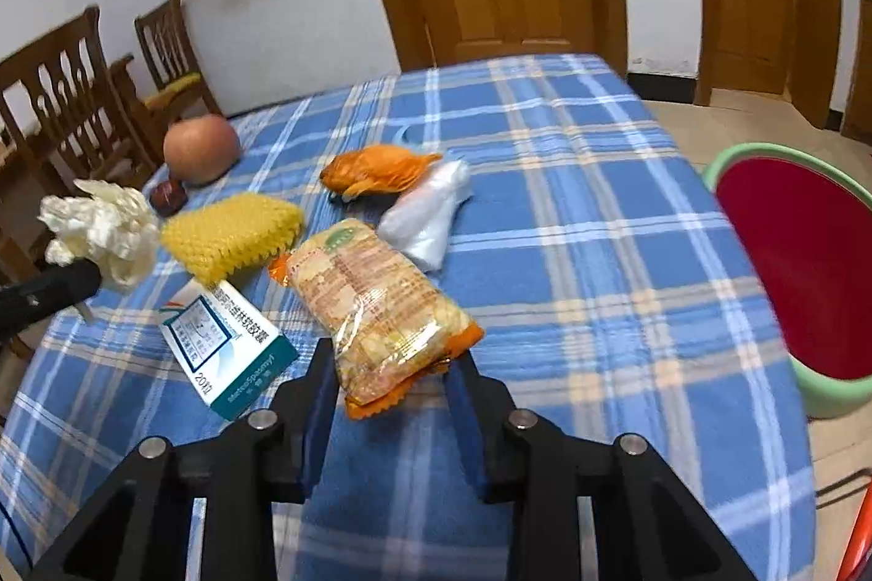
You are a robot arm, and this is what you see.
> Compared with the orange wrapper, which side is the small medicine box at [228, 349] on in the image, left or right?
left
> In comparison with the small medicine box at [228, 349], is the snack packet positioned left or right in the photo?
right
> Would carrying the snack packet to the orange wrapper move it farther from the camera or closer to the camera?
farther
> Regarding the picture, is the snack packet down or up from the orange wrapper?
down
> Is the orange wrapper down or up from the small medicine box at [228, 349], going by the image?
up
